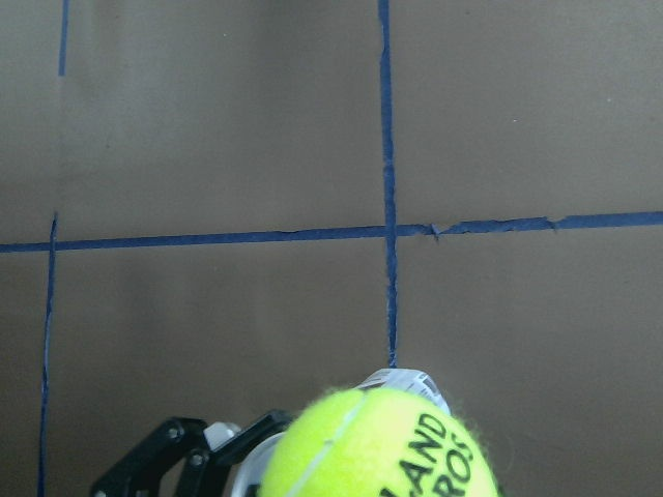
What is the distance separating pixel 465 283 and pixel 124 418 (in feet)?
1.218

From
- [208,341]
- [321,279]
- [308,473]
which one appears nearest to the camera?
[308,473]

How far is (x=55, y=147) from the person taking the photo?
0.565m

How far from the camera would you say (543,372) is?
36.6 centimetres

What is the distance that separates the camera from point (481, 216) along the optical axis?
0.393 m

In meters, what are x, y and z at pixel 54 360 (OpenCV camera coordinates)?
(-0.312, 0.128, 0.536)

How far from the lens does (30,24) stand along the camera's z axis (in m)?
0.600

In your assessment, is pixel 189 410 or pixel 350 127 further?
pixel 189 410

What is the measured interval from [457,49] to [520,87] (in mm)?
65

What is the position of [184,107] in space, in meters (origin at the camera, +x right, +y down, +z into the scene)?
(-0.156, -0.148, 0.506)

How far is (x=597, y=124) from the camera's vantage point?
1.212 feet

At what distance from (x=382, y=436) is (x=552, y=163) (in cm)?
31.9

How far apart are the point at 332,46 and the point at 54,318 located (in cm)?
42.4

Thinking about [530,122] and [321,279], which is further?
[321,279]

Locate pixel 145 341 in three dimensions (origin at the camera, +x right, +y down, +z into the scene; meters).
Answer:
(-0.194, 0.098, 0.496)

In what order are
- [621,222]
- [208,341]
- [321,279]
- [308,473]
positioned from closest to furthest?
1. [308,473]
2. [621,222]
3. [321,279]
4. [208,341]

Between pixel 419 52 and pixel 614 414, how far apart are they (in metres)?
0.330

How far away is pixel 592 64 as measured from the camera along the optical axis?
1.228 ft

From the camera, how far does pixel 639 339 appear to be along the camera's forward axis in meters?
0.347

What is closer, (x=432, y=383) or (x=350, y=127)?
(x=432, y=383)

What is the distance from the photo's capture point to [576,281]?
0.364 metres

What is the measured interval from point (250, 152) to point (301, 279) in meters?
0.137

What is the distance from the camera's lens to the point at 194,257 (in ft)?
1.591
